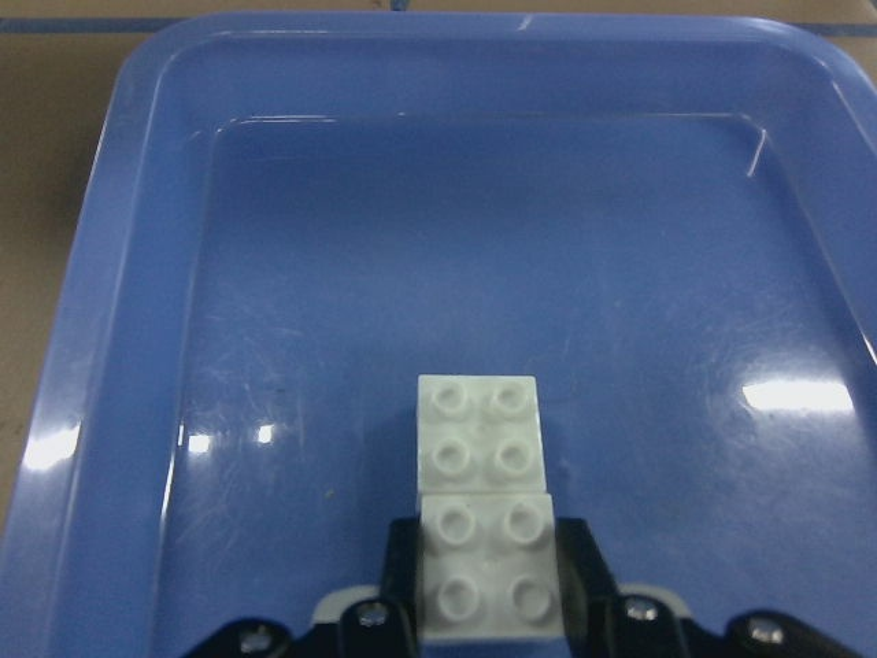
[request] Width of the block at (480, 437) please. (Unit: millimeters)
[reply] I'd put it at 31 millimeters.
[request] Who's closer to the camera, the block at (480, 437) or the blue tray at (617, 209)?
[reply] I'd say the block.
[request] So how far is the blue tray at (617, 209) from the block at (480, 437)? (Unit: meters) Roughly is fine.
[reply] 0.11 meters
